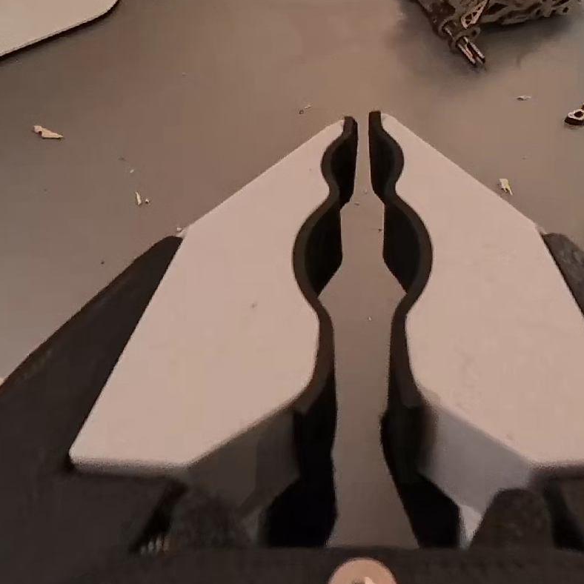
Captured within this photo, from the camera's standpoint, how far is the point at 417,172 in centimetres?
10.6

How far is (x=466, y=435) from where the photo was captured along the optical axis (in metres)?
0.068

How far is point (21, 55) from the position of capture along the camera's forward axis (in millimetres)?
268

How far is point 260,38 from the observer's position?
284 millimetres

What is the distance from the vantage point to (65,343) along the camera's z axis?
8.3cm
